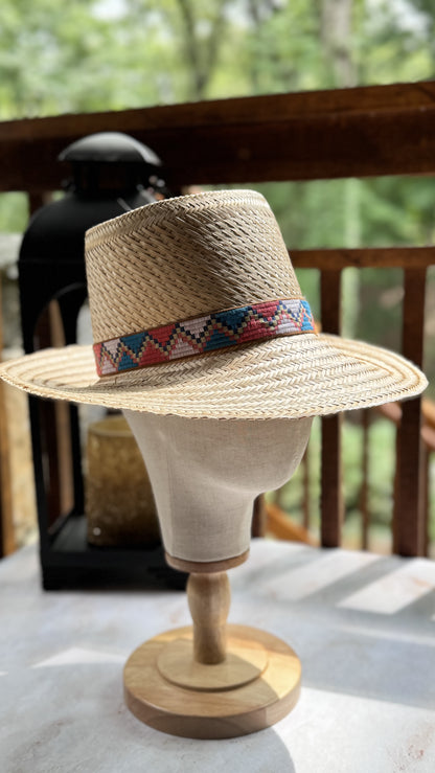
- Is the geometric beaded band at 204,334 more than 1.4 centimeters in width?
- Yes.
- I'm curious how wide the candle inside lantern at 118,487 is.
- About 7.3 centimeters.
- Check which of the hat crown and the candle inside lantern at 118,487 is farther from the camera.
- The candle inside lantern.
